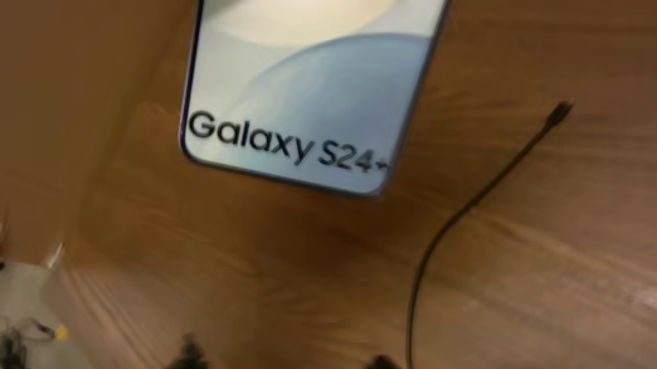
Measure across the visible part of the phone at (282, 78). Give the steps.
Real span ≈ 6.9 cm
Edges: (190, 63), (415, 100)
Apparent span = sqrt((415 - 190)^2 + (100 - 63)^2) = 228 px
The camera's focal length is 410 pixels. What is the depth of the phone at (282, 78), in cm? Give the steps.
Depth = focal length * real span / apparent span = 410 * 6.9 / 228 = 12.4 cm
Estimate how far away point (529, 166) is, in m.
0.385
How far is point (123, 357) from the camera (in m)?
0.606
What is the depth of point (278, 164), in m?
0.133
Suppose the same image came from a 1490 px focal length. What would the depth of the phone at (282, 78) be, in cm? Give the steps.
Depth = focal length * real span / apparent span = 1490 * 6.9 / 228 = 45.1 cm
